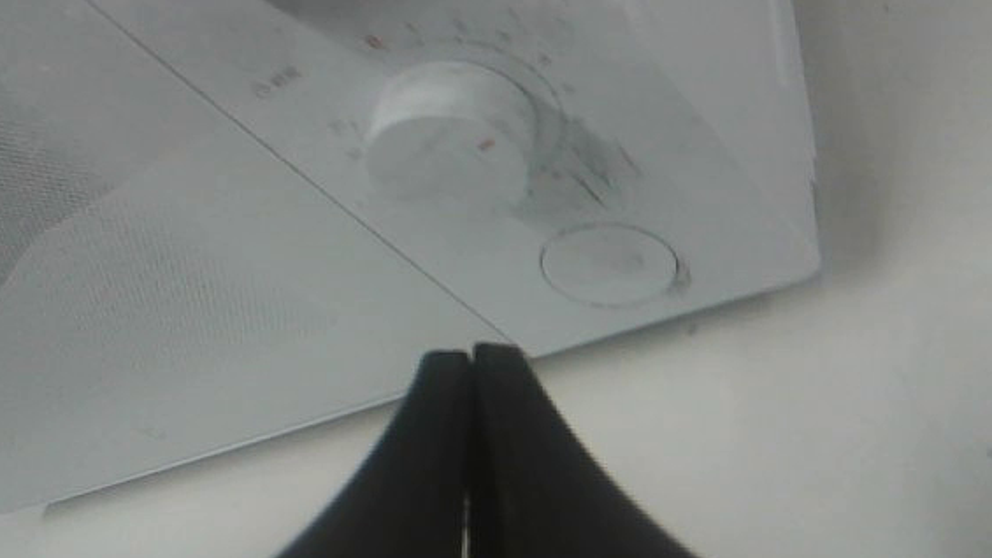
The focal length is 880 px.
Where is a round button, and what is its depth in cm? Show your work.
Location: (608, 264)
Edges: (544, 274), (676, 257)
Size in the image = sqrt((676 - 544)**2 + (274 - 257)**2) = 133 px
Actual size ~ 3.6 cm
Depth = focal length * actual size / size in the image = 880 * 3.6 / 133 = 23.8 cm
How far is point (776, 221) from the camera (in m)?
0.217
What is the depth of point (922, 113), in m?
0.269
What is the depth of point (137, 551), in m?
0.381
